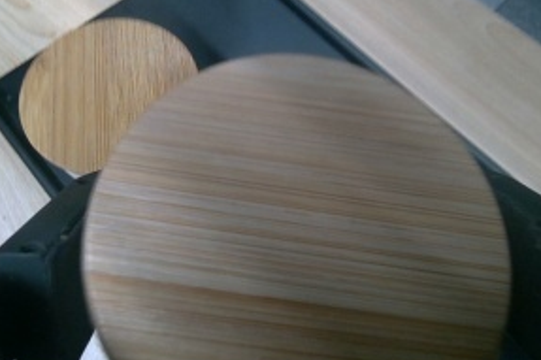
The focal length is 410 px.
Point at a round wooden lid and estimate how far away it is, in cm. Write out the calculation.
Location: (296, 259)
Edge pixels: (87, 220), (498, 217)
Size in pixels = sqrt((498 - 87)^2 + (220 - 217)^2) = 411 px
Physical size ≈ 7.1 cm
Distance = focal length * physical size / size in pixels = 410 * 7.1 / 411 = 7.1 cm
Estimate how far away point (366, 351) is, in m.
0.07
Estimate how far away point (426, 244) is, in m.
0.07
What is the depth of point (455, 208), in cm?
7.2
